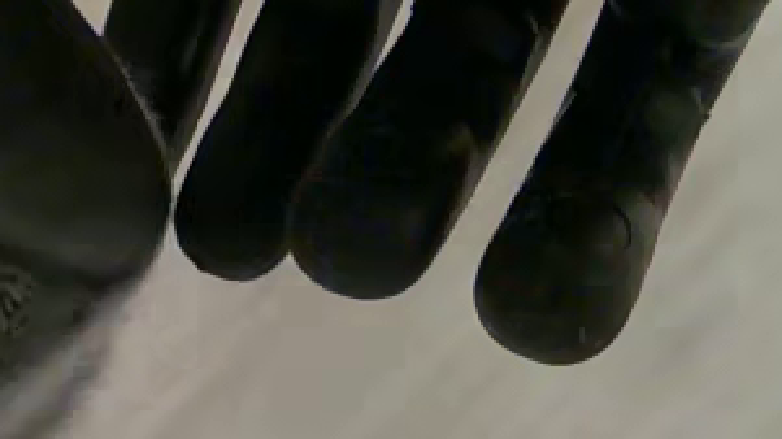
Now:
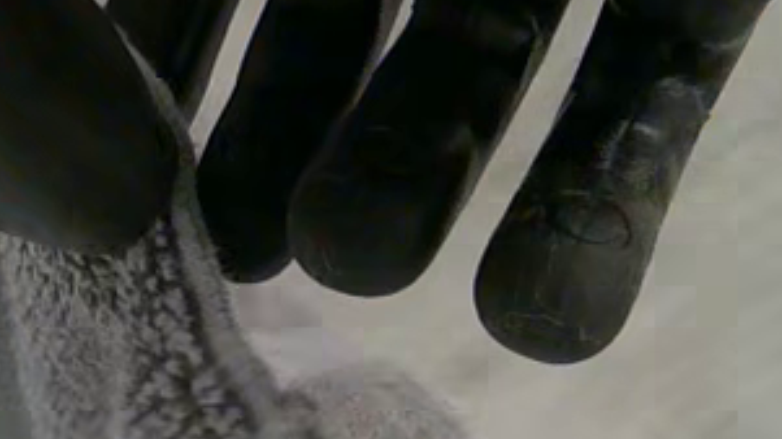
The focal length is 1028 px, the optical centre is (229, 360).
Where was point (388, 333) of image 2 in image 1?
out of view
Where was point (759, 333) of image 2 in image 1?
out of view
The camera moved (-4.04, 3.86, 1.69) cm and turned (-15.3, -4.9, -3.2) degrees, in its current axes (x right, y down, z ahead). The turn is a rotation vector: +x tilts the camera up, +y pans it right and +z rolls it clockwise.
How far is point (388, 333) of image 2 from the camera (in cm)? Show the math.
Match in image 1: out of view, so can't triangulate
Estimated depth ≈ 65.3 cm
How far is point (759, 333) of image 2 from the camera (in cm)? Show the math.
Match in image 1: out of view, so can't triangulate
Estimated depth ≈ 55.6 cm
